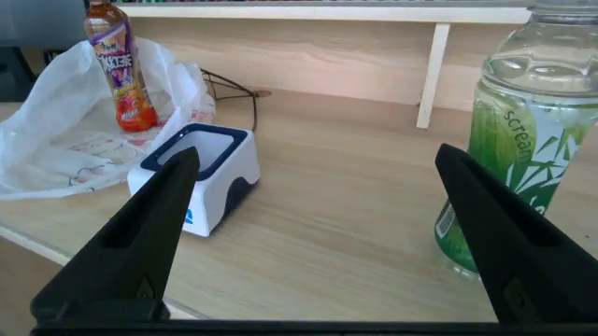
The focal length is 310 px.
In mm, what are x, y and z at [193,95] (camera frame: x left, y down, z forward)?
(163, -113, 482)

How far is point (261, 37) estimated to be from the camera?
2.137 ft

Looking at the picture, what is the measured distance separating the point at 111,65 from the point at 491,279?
539 millimetres

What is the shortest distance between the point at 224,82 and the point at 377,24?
367 mm

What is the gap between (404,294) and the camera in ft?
0.830

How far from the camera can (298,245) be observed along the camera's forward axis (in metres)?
0.301

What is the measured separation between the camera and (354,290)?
25.8 centimetres

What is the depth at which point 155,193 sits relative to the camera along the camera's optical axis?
9.6cm

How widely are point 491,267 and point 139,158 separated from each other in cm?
43.5

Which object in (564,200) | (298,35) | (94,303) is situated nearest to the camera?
(94,303)

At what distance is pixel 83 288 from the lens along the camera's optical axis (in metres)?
0.064

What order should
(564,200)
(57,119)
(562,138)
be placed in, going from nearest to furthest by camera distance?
(562,138)
(564,200)
(57,119)

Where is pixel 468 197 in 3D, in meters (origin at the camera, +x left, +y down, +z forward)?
(-0.057, 0.010, 0.102)

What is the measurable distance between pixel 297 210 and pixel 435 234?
14.4 cm

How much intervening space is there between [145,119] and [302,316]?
1.428 ft

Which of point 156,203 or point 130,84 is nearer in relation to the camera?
point 156,203

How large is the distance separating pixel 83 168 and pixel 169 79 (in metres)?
0.176

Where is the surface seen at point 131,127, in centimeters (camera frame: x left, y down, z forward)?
(28.2, -6.8, 52.0)

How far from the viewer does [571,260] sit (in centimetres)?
7.2

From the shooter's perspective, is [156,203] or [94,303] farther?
[156,203]

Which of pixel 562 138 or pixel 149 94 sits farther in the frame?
pixel 149 94

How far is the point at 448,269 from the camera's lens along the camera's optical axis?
270 millimetres

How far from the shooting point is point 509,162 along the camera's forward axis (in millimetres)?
189
